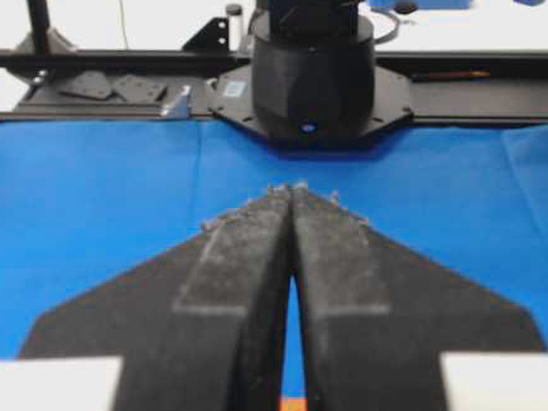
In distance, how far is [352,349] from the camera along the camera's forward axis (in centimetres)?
7.8

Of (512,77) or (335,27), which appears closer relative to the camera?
(335,27)

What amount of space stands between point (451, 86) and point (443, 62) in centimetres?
4.0

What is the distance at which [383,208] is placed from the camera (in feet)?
2.246

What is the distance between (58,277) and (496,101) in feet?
1.614

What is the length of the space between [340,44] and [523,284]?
0.271m

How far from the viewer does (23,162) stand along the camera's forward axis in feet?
2.434

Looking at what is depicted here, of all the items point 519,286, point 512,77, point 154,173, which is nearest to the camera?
point 519,286

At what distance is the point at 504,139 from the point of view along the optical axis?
785 mm

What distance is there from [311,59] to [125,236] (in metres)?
0.231

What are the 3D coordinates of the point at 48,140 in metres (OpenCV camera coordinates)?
(-0.210, -0.061, 0.773)

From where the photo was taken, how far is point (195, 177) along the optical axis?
72.2cm

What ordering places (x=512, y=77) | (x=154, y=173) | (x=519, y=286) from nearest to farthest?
(x=519, y=286)
(x=154, y=173)
(x=512, y=77)

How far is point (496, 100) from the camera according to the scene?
33.75 inches

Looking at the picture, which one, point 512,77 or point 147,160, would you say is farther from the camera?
point 512,77

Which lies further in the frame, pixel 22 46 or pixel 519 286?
pixel 22 46

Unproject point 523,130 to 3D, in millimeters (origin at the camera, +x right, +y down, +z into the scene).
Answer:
(246, -74, 800)

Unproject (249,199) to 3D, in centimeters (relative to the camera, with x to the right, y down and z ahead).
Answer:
(-2.1, -0.5, 69.3)

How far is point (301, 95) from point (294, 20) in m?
0.069

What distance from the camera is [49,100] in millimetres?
846

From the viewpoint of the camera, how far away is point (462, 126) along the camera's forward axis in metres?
0.816

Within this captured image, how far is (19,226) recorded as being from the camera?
659 mm

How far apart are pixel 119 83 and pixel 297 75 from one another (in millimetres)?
230
